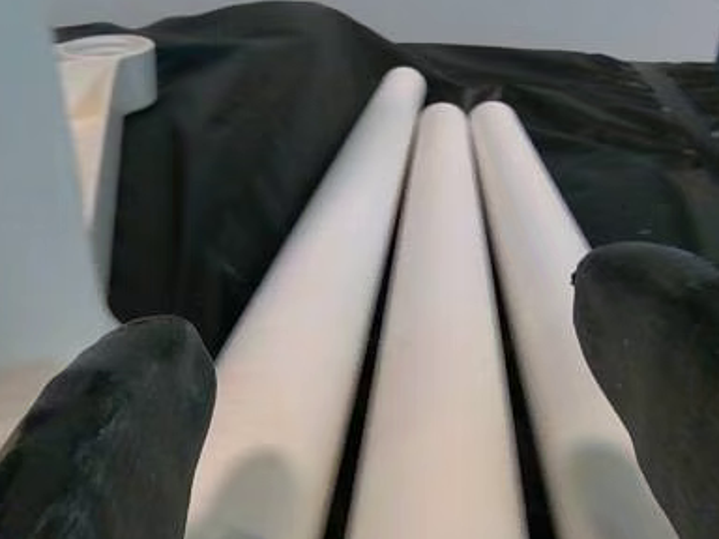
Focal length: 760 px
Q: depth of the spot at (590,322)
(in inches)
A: Roughly 3.9 inches.
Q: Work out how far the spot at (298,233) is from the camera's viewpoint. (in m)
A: Roughly 0.243 meters.
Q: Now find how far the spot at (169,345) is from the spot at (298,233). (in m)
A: Roughly 0.154 meters.
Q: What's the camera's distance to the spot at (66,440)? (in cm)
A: Roughly 6.7 centimeters.
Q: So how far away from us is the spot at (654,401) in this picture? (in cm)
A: Roughly 8.3 centimeters.
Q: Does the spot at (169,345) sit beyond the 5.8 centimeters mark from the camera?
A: Yes.
